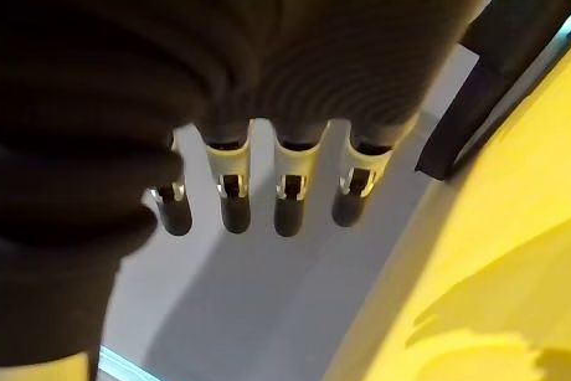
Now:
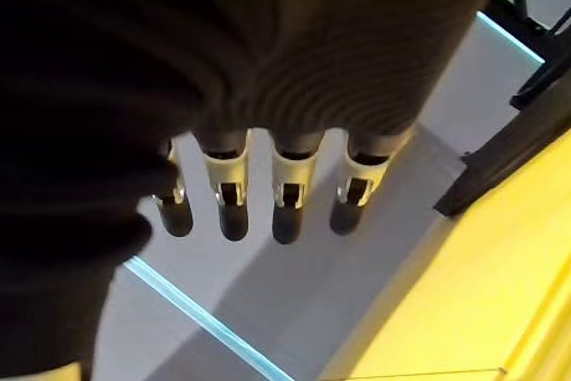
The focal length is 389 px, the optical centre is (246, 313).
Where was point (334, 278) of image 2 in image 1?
[295, 299]
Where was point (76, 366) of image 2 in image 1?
on the gripper
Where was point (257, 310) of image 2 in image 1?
[201, 354]
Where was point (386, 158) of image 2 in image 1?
on the gripper
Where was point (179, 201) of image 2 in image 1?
on the gripper
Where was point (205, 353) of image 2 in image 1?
out of view
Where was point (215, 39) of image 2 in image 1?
on the gripper
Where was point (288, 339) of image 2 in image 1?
out of view
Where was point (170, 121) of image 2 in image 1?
on the gripper
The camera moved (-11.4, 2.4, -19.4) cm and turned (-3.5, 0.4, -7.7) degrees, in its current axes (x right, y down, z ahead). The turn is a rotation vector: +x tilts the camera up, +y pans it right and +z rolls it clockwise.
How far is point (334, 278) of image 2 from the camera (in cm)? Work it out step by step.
Same point in image 1: (295, 299)
Lens distortion: small
With the camera's turn undone = (295, 299) rotated by (3.5, -0.4, 7.7) degrees = (295, 282)
Disparity in x = 295 - 334 = -39 px
Pixels from centre = 295 - 246 = 49 px
Depth = (focal length * move right - pixels from centre * move ahead) / disparity = (389 * (-11.4) - 49 * (-19.4)) / (-39) = (-4434.6 - (-950.6)) / (-39) = -3484 / (-39) = 89.3 cm
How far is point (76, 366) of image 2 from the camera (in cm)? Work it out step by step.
Same point in image 1: it moves with the camera, so can't triangulate
Depth by eye ~ 8.1 cm
